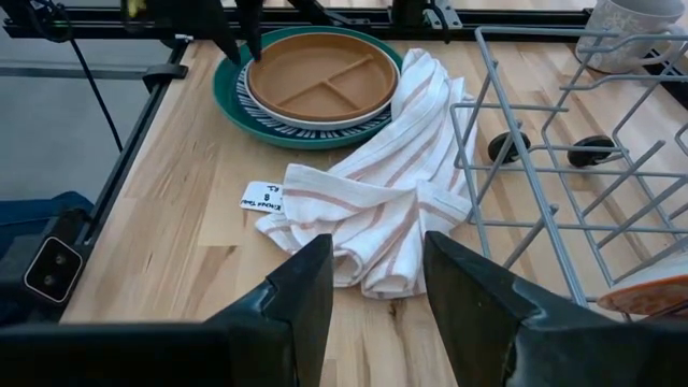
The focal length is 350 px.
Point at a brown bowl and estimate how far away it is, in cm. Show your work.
Pixel: (324, 74)
Opposite edges: (248, 77), (396, 77)
Size in the image = 396 − 248 = 148 px
Actual size ≈ 18.2 cm
Depth = focal length × actual size / size in the image = 350 × 18.2 / 148 = 43.0 cm
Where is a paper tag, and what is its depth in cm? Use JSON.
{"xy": [261, 199], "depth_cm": 36.4}
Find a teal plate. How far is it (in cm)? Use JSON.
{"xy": [277, 134], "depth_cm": 38.4}
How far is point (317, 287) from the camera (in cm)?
7.6
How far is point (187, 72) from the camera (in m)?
0.51
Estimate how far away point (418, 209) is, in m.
0.30
